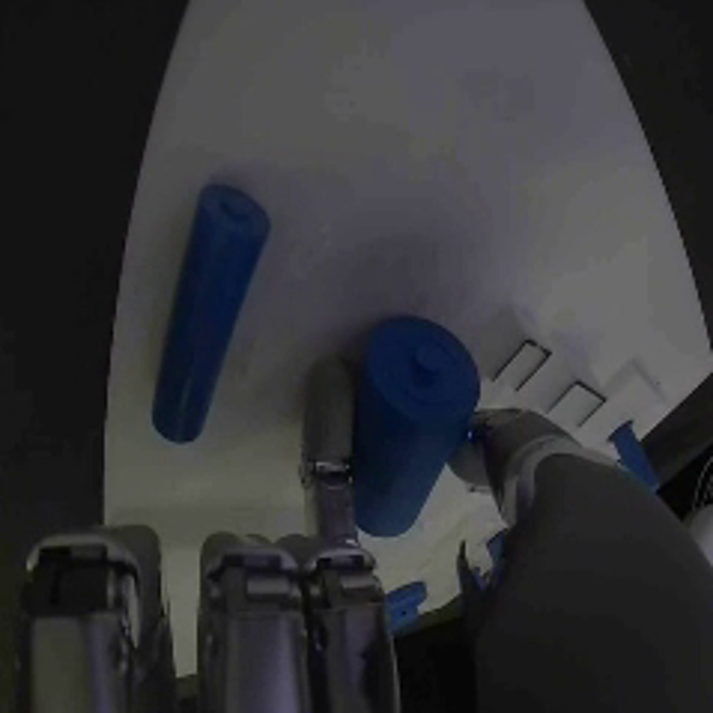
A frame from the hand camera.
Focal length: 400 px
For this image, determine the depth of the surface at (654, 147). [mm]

105mm.

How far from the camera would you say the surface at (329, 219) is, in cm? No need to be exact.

9cm.

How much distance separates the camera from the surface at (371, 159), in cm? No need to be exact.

9cm.

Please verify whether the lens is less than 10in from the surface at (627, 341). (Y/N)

Y.

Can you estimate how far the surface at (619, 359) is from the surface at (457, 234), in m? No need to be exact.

0.14m.

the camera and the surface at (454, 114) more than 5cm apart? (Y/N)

Y.

